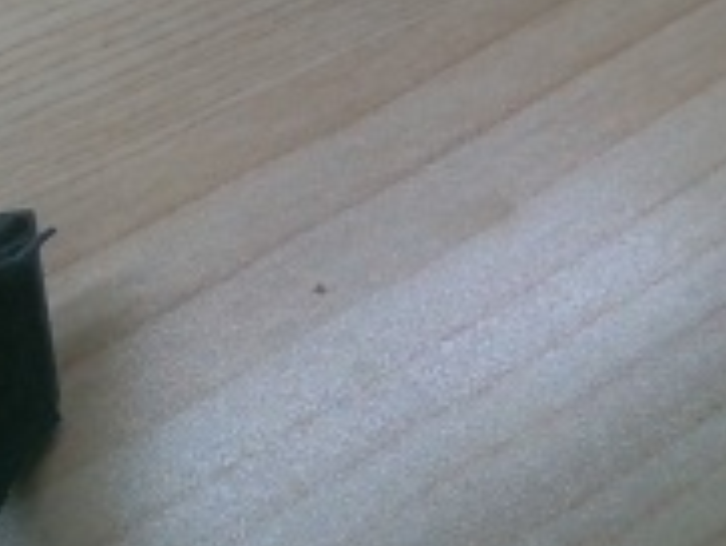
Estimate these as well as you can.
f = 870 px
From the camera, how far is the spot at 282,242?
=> approximately 10.7 centimetres
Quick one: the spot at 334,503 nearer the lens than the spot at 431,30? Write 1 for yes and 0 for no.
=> 1
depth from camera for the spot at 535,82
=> approximately 11.4 centimetres
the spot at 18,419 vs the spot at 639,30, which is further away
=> the spot at 639,30
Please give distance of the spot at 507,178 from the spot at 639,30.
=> approximately 3.0 centimetres
